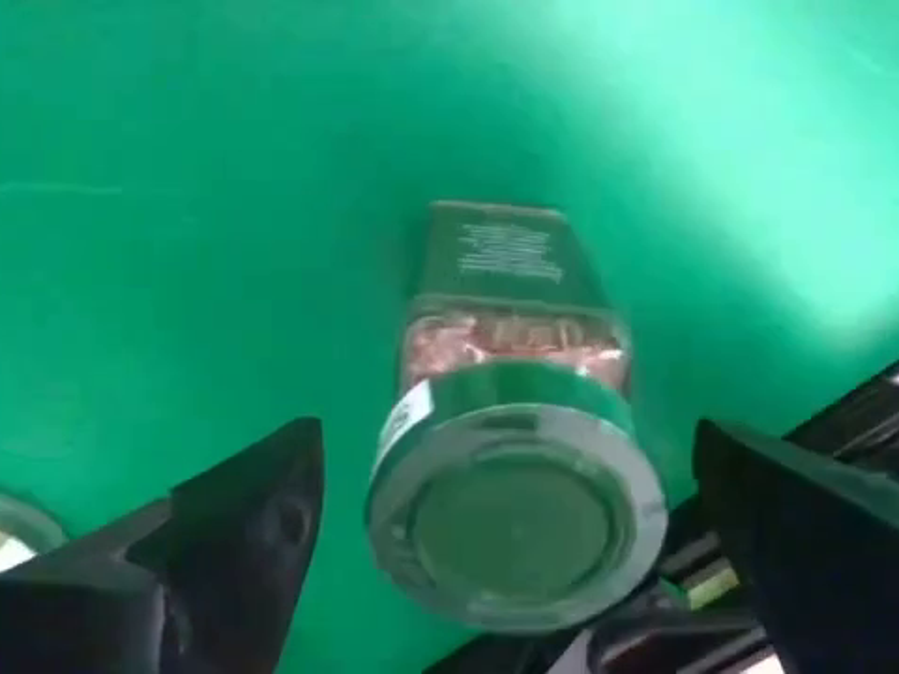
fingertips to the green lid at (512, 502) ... 0.9 in
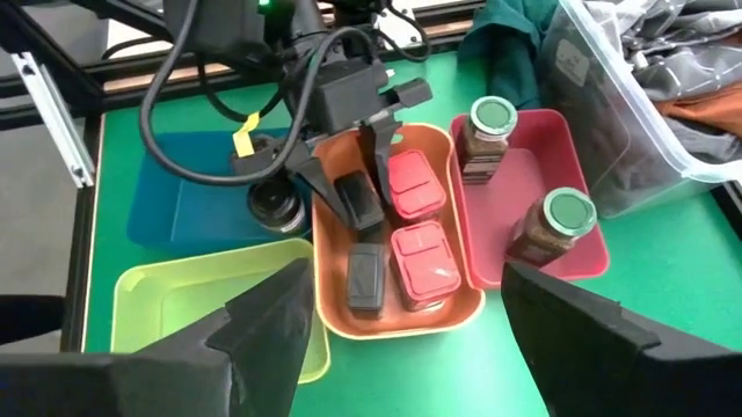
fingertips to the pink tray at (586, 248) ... 12.8 in
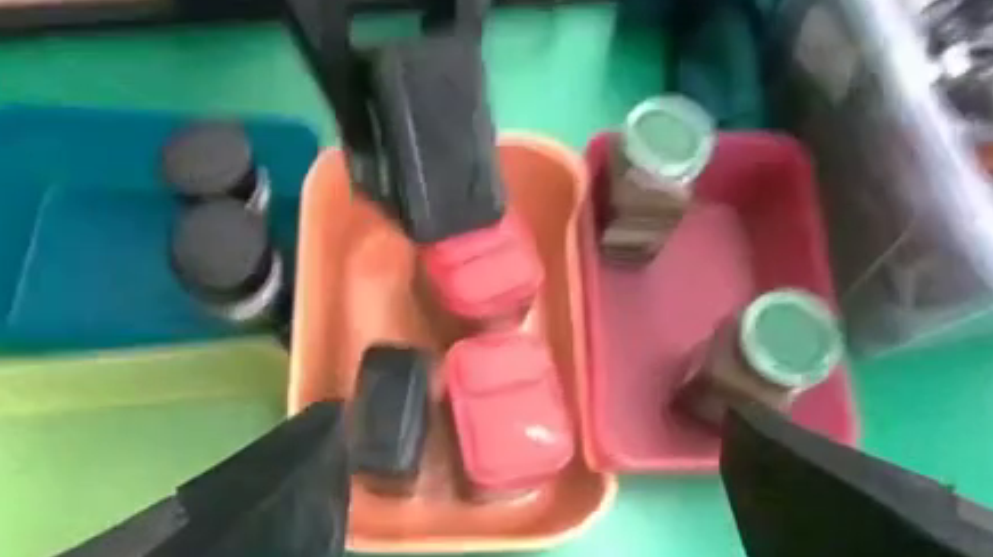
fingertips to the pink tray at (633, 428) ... 12.6 in
